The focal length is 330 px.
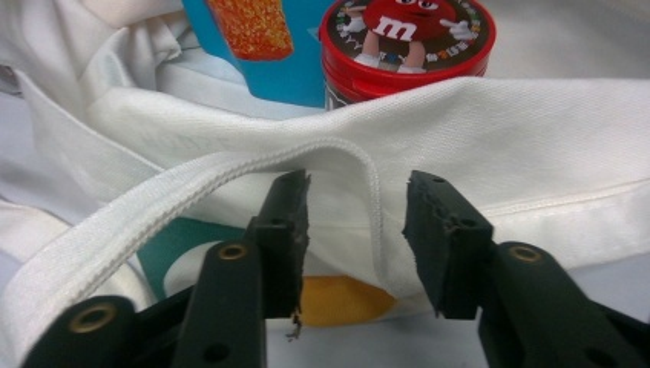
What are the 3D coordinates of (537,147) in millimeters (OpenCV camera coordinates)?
(61, -10, 96)

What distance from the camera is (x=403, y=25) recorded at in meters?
0.12

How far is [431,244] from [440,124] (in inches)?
1.37

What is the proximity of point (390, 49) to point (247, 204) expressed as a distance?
7.0cm

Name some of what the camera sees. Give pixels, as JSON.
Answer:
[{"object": "white strap", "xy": [229, 174]}]

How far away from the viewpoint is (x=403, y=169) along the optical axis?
10.0 cm

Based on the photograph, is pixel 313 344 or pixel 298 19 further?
pixel 298 19

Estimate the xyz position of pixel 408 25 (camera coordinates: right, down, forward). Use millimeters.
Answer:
(30, -56, 118)

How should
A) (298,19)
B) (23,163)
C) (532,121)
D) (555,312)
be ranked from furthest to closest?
(23,163)
(298,19)
(532,121)
(555,312)

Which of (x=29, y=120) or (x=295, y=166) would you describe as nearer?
(x=295, y=166)

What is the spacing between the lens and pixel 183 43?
0.24 m

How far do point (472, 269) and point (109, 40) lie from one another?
0.21m

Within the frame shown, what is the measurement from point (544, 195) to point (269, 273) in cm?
8.9

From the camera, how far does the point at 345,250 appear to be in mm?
112

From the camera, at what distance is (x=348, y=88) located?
12.1 centimetres

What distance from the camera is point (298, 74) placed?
0.626 ft

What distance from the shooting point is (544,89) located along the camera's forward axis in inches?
3.48

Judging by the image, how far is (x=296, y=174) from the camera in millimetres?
91
